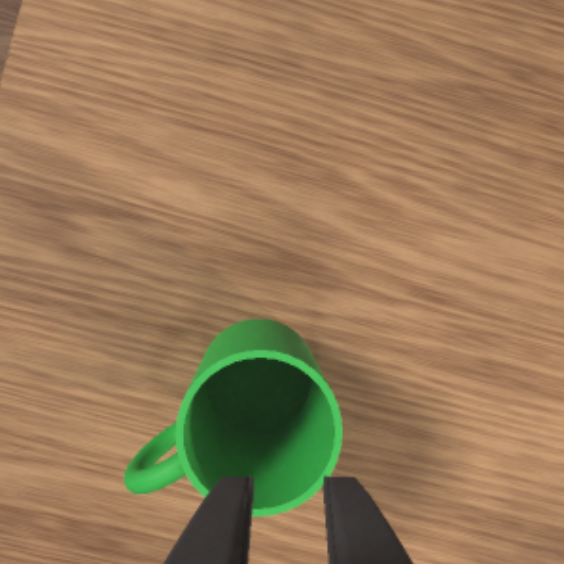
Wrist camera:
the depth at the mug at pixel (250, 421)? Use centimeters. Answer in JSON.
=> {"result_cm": 34.0}
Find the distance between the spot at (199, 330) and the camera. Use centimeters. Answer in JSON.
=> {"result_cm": 33.9}
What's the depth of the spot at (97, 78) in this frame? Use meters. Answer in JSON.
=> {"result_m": 0.329}
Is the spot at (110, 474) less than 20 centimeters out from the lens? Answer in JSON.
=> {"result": false}
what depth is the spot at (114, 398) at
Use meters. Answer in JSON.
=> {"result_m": 0.340}
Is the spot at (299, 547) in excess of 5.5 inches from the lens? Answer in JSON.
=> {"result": true}
